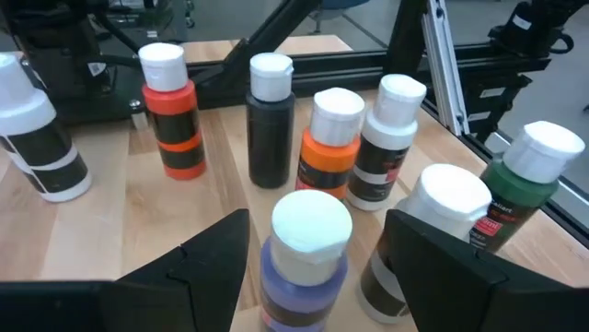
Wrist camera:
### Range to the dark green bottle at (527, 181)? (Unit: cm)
Around 15.6cm.

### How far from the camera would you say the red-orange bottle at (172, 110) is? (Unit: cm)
About 19.7cm.

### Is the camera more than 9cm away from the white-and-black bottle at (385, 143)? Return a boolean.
True

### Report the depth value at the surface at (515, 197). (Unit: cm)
I'd estimate 16.0cm.

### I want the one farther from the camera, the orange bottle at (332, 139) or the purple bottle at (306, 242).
Probably the orange bottle.

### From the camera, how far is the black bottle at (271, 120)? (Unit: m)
Close to 0.198m.

